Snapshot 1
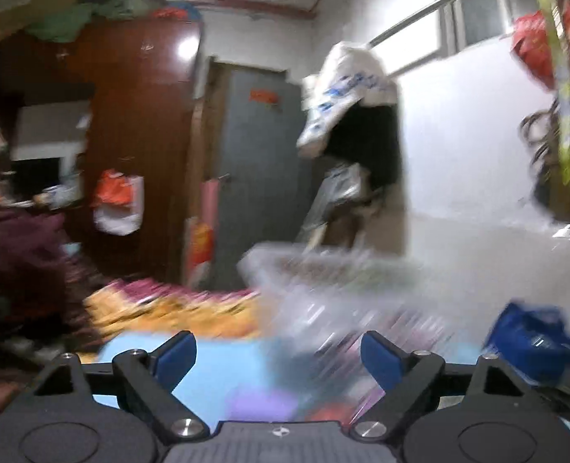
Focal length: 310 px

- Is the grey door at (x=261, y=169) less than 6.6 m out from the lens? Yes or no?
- yes
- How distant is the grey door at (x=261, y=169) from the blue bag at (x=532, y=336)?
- 2.45 m
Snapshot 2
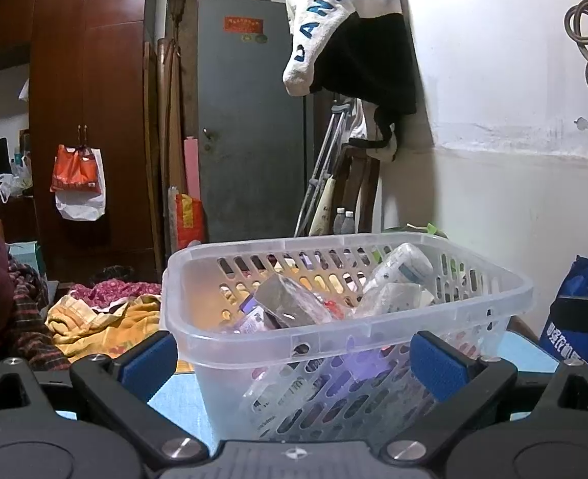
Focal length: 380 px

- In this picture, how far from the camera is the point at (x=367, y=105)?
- 1.29 m
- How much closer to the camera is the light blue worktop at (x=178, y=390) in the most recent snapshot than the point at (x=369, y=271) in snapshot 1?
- 0.11 m
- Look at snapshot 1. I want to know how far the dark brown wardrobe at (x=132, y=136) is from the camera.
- 2.10 m
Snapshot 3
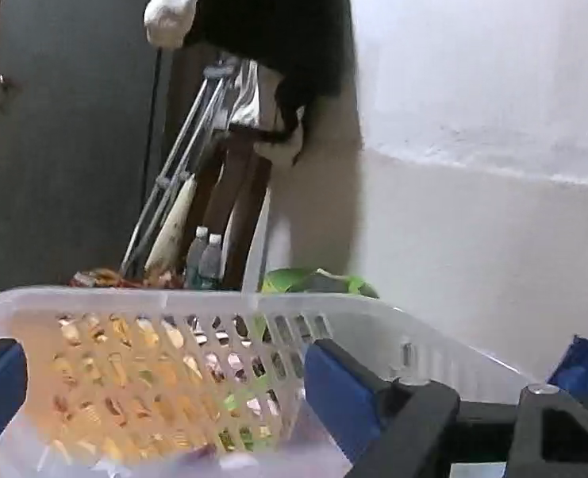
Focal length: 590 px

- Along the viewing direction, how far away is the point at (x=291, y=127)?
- 1.41 m
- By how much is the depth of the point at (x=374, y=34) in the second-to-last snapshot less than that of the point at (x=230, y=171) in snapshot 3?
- 0.55 m
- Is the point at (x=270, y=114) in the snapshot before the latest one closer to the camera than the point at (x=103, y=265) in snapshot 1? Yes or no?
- no
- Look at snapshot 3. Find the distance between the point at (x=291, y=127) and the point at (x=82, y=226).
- 1.54 m
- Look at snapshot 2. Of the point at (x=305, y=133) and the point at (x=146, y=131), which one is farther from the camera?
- the point at (x=305, y=133)
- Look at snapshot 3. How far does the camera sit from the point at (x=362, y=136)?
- 1.31 m
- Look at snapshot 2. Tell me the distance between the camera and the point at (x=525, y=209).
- 0.83 m
